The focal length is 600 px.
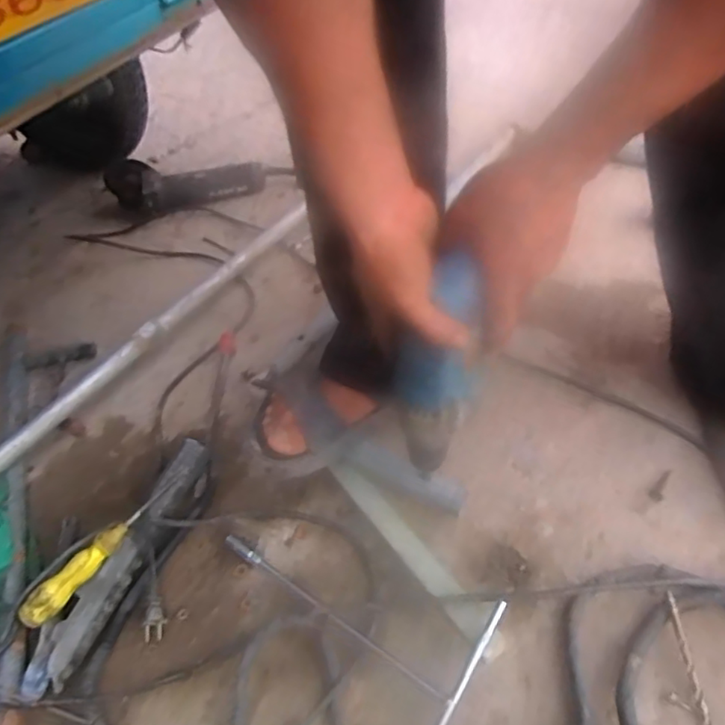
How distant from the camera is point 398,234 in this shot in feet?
1.353

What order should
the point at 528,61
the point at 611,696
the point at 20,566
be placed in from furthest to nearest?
the point at 528,61, the point at 20,566, the point at 611,696

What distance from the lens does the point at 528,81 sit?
66.99 inches

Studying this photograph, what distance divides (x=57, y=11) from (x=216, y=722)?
73.1cm

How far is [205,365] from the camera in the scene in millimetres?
857

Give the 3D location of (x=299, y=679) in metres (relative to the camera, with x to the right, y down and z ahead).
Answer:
(-0.057, 0.288, 0.543)

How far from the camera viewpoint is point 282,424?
0.645 meters

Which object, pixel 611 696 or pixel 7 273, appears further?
pixel 7 273

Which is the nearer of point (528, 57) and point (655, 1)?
point (655, 1)

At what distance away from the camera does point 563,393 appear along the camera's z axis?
2.484ft

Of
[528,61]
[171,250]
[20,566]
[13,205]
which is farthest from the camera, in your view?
[528,61]

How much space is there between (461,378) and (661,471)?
12.72 inches

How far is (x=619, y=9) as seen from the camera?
5.098ft

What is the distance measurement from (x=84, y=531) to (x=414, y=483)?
377 mm

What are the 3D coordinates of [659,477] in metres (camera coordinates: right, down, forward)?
(0.328, 0.126, 0.660)

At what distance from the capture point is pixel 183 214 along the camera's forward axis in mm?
1139

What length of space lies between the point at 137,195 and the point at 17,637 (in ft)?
2.780

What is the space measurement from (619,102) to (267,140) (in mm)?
1060

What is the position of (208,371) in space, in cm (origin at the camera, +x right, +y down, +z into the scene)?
(-21.7, 1.2, 84.7)

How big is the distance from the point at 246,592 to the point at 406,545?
177 millimetres

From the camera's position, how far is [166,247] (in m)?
1.072

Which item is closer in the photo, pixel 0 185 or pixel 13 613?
pixel 13 613

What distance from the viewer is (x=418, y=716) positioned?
0.522 metres
